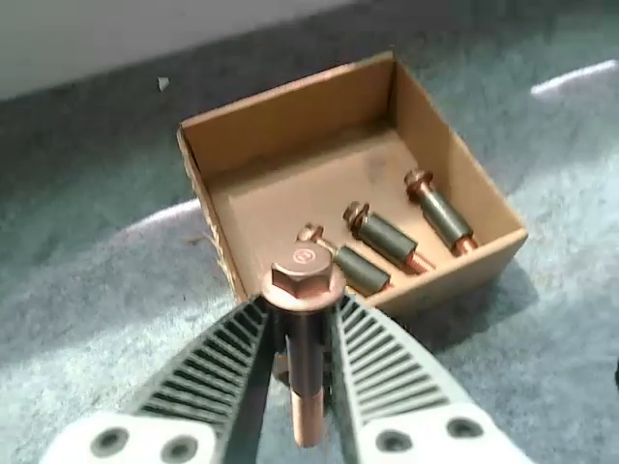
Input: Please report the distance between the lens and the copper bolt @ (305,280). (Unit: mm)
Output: 109mm
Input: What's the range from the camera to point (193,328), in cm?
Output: 26.2cm
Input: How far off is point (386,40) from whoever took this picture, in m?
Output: 0.381m
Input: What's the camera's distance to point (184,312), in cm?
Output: 26.7cm
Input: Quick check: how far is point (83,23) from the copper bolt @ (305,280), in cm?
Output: 33.6cm
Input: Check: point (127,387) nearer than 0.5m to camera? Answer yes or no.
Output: yes
